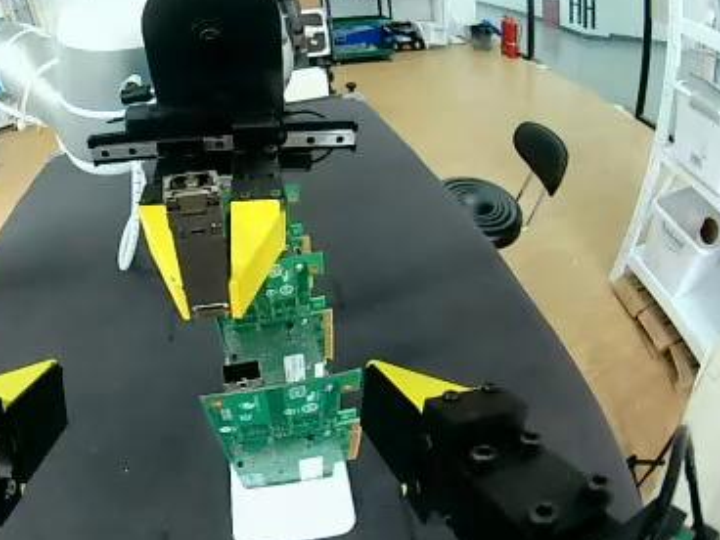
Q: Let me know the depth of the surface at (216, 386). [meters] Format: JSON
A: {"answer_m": 0.316}
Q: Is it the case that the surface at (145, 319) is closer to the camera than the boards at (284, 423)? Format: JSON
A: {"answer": false}
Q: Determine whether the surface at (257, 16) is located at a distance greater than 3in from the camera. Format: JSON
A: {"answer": true}
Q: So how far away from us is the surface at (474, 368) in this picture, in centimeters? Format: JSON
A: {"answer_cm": 32.9}
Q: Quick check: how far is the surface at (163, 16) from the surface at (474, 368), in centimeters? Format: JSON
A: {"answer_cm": 32.3}
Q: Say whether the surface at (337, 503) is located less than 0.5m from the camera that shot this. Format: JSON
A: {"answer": true}
